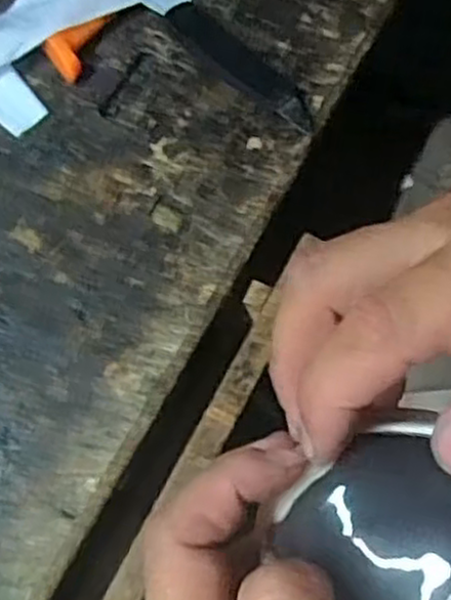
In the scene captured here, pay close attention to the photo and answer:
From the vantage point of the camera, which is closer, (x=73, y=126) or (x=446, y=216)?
(x=446, y=216)

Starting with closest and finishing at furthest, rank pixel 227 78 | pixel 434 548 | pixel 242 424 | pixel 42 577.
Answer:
pixel 434 548
pixel 42 577
pixel 242 424
pixel 227 78

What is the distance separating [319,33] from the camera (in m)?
0.448

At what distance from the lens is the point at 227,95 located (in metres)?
0.428

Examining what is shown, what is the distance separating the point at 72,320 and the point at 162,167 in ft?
0.328

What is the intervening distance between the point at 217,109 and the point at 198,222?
0.072m

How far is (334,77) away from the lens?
43.9 cm

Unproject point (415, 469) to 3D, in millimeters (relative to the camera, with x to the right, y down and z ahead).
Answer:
(54, 48, 218)

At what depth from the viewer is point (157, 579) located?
19.8 cm

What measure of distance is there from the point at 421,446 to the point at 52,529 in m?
0.195

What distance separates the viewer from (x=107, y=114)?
16.71 inches

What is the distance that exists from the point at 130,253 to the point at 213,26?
0.511 ft

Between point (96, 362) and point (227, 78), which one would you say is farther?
point (227, 78)

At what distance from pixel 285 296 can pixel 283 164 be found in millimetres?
216

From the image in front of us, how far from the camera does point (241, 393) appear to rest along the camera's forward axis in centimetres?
39.2

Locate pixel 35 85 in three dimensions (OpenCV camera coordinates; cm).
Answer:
(-10.9, -12.3, 42.3)

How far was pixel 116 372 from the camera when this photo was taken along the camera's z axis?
1.222 feet

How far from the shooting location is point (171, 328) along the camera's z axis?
1.255ft

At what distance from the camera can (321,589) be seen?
0.191m

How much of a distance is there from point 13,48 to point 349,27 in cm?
19.9

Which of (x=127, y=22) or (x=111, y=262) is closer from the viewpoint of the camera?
(x=111, y=262)

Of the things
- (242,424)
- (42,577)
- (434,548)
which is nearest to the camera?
(434,548)

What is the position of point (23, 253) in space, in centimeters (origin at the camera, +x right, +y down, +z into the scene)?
(-10.6, -2.4, 39.1)
